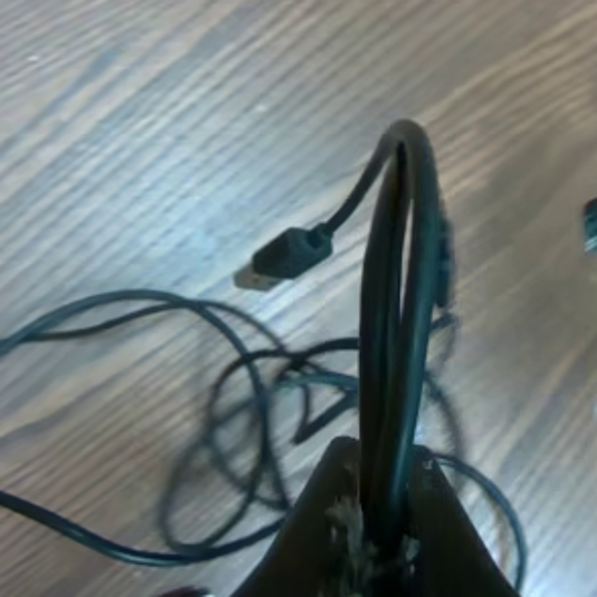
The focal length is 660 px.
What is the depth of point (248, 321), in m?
0.335
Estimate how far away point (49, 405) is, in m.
0.302
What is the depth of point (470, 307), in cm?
37.4
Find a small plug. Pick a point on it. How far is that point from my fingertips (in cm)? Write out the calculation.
Where the fingertips would meet: at (385, 474), depth: about 9.5 cm
Small plug: at (297, 248), depth: about 34.3 cm
Ahead = object depth - fingertip depth = 34.3 - 9.5 = 24.8 cm
Right of the fingertips: about -4.8 cm
Down from the fingertips: about -3.0 cm
Straight-line distance = sqrt(ahead^2 + right^2 + down^2) = sqrt(24.8^2 + (-4.8)^2 + (-3.0)^2) = 25.4 cm
